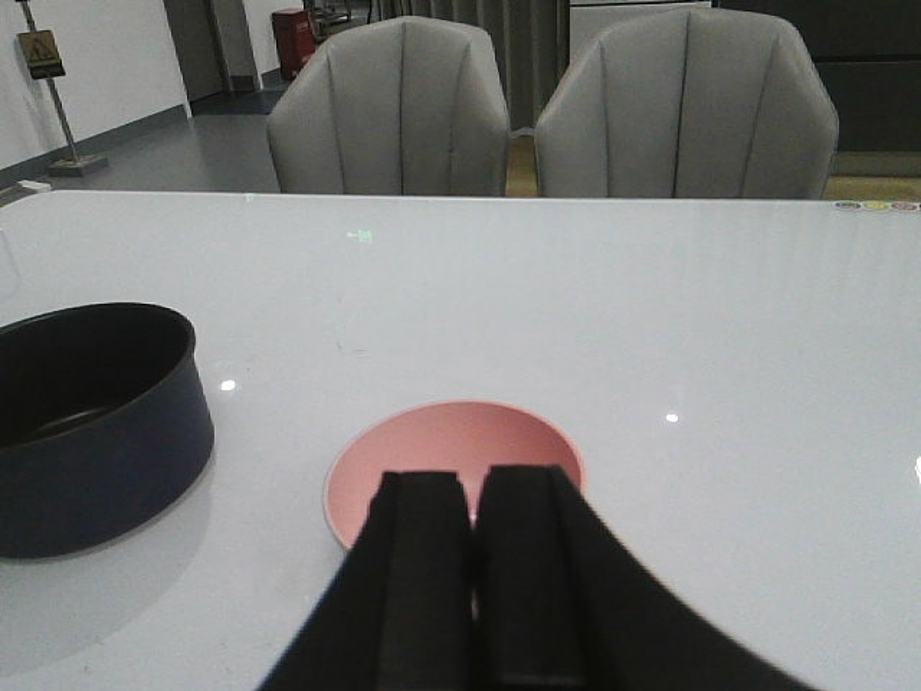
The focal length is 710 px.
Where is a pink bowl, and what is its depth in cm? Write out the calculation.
Pixel: (465, 438)
Endpoints: (325, 490), (565, 437)
Size in pixels = √((565 − 325)² + (490 − 437)²) = 246 px
Physical size ≈ 13.6 cm
Distance from the camera = focal length × physical size / size in pixels = 710 × 13.6 / 246 = 39.3 cm
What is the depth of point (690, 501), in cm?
42.3
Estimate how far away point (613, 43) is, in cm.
121.7
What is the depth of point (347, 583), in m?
0.087
